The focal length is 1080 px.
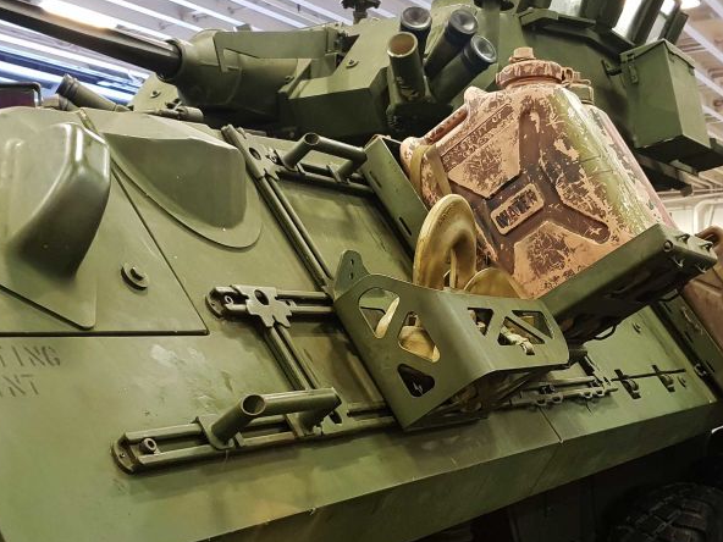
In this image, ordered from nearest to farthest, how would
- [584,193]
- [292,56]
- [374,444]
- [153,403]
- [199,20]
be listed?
[153,403]
[374,444]
[584,193]
[292,56]
[199,20]

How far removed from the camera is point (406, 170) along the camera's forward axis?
9.66 feet

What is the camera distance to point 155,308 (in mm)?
1903

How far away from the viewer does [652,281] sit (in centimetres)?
260

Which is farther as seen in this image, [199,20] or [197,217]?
[199,20]

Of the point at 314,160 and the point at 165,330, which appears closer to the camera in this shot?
the point at 165,330

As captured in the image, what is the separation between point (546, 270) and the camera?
2.57m

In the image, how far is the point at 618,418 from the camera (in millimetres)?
3298

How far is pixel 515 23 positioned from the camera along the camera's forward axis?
4737mm

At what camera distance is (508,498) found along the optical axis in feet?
8.74

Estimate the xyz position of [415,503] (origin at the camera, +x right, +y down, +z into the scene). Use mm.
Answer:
(110, 471, 2150)

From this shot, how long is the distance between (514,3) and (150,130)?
9.82ft

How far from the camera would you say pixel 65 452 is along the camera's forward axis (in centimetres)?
151

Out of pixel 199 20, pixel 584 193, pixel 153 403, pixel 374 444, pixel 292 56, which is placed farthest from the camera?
pixel 199 20

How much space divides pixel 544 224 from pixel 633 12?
3.09m

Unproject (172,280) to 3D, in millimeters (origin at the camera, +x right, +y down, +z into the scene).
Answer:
(-352, 18, 2013)

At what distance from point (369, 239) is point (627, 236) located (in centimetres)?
67

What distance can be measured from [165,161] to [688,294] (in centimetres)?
335

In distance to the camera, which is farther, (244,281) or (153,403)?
(244,281)

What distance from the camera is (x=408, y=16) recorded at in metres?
3.65

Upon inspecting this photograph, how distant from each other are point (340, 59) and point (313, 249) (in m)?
2.16

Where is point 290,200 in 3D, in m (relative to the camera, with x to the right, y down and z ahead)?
(-0.17, -0.17, 2.59)

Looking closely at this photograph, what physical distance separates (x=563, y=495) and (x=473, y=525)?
66cm
